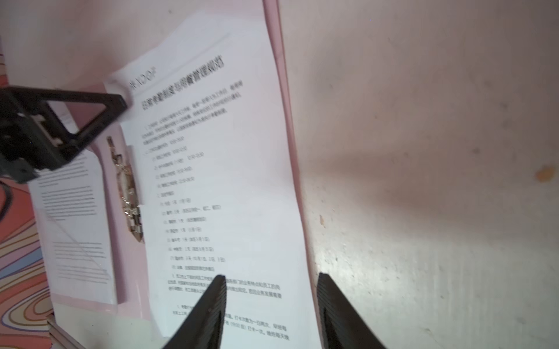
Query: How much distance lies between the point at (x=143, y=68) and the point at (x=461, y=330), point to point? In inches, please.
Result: 12.9 inches
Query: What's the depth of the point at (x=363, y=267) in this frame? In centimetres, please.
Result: 13.3 centimetres
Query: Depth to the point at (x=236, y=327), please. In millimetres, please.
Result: 193 millimetres
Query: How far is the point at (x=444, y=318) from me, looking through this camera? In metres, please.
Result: 0.114 metres
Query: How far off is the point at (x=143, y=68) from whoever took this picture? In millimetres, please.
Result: 213 millimetres
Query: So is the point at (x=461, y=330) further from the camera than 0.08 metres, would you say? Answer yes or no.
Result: yes
